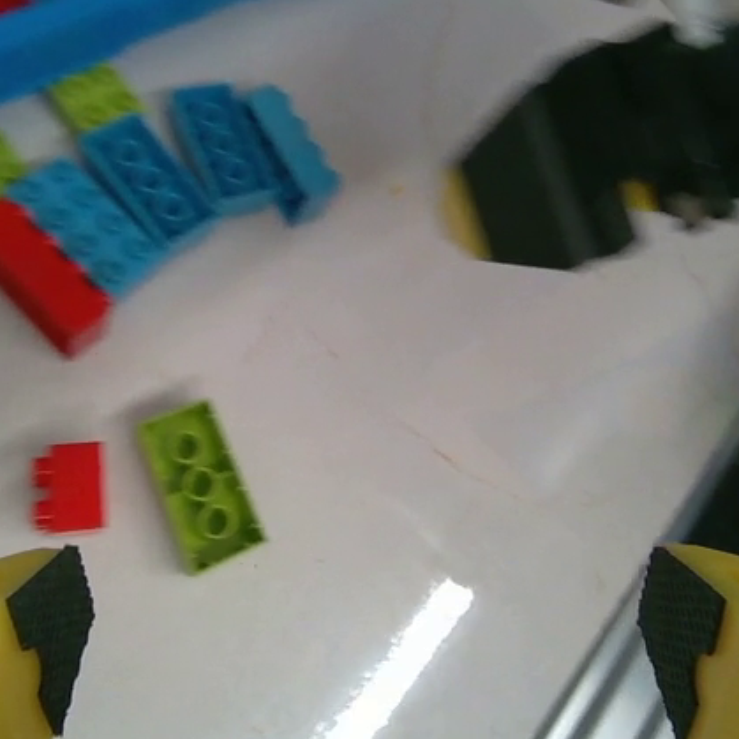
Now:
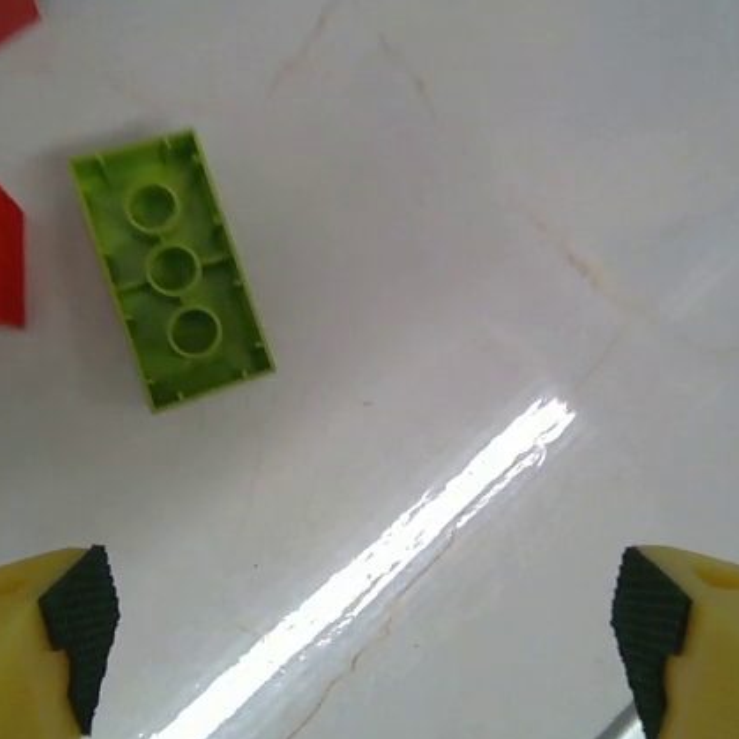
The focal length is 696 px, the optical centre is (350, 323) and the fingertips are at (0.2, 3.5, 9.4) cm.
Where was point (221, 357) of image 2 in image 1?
[231, 536]
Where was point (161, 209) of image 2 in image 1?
[191, 447]
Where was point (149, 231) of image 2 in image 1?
[185, 462]
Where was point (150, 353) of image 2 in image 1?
[189, 537]
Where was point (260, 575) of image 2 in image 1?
[262, 690]
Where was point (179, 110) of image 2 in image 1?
[192, 384]
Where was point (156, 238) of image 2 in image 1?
[189, 466]
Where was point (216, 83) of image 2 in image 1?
[213, 366]
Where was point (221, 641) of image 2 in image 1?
out of view
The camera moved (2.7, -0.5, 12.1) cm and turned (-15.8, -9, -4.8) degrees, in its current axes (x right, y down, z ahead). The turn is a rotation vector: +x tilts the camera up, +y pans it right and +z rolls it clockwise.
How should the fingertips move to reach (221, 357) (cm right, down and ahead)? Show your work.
Match in image 1: (231, 536)
Lens distortion: small
Corrected for the turn = (231, 536) rotated by (15.8, 9, 4.8) degrees = (336, 330)
Parallax in x = 336 - 221 = 115 px
Pixels from centre = 336 - 350 = -14 px
Depth = (focal length * move right - pixels from centre * move ahead) / parallax = (696 * 2.7 - (-14) * 12.1) / 115 = (1879.2 - (-169.4)) / 115 = 2048.6 / 115 = 17.8 cm
Right of the camera = (x - centre x) * depth / focal length = (221 - 350) * 17.8 / 696 = -3.3 cm
Down from the camera = (y - centre y) * depth / focal length = (357 - 323) * 17.8 / 696 = 0.9 cm
Offset = (right, down, depth) - fingertips = (-3.3, 0.9, 17.8) - (0.2, 3.5, 9.4) = (-3.5, -2.6, 8.4) cm
Would closing now pinch that exact spot? no
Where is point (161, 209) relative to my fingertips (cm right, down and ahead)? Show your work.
Match in image 1: (191, 447)
Lens distortion: small
Corrected for the turn = (191, 447) rotated by (15.8, 9, 4.8) degrees = (303, 244)
Parallax in x = 303 - 161 = 142 px
Pixels from centre = 303 - 350 = -47 px
Depth = (focal length * move right - pixels from centre * move ahead) / parallax = (696 * 2.7 - (-47) * 12.1) / 142 = (1879.2 - (-568.7)) / 142 = 2447.9 / 142 = 17.2 cm
Right of the camera = (x - centre x) * depth / focal length = (161 - 350) * 17.2 / 696 = -4.7 cm
Down from the camera = (y - centre y) * depth / focal length = (209 - 323) * 17.2 / 696 = -2.8 cm
Offset = (right, down, depth) - fingertips = (-4.7, -2.8, 17.2) - (0.2, 3.5, 9.4) = (-4.9, -6.3, 7.8) cm
Would closing now pinch that exact spot? no
